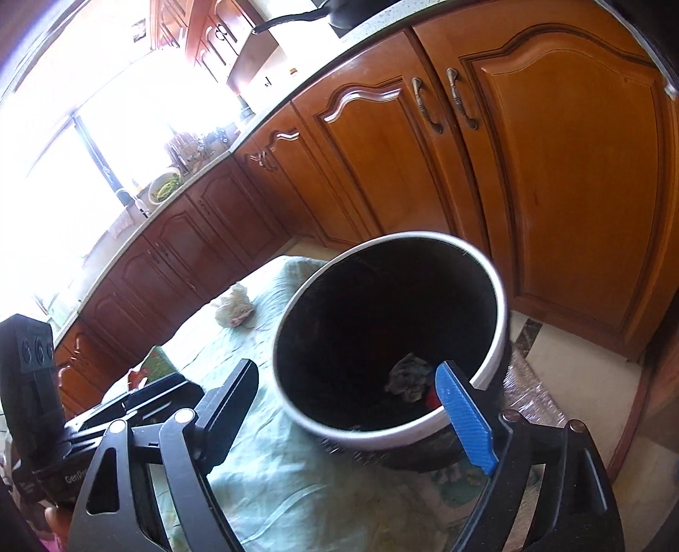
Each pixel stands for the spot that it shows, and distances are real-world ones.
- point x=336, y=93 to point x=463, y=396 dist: 0.629 m.
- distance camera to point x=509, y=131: 0.293 m.
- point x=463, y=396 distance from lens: 0.085 m.
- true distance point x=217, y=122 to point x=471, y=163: 1.883 m.
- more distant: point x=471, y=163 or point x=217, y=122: Point x=217, y=122.
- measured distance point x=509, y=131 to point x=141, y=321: 1.853 m.
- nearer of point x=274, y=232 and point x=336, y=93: Point x=336, y=93.
